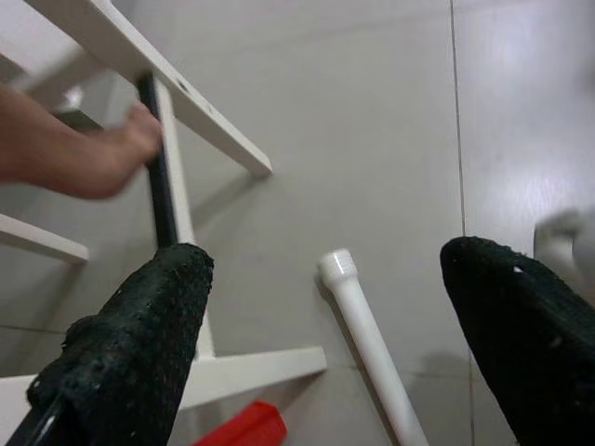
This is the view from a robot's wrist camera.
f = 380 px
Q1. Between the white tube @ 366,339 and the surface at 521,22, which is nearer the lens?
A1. The white tube @ 366,339.

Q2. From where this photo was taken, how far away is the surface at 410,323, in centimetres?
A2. 52.5 cm.

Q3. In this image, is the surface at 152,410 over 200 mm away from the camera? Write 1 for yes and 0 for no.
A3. 0

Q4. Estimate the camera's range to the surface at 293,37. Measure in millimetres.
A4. 741 mm.

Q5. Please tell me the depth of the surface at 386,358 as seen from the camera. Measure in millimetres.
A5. 504 mm.

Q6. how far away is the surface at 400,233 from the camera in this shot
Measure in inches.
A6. 22.1 in.

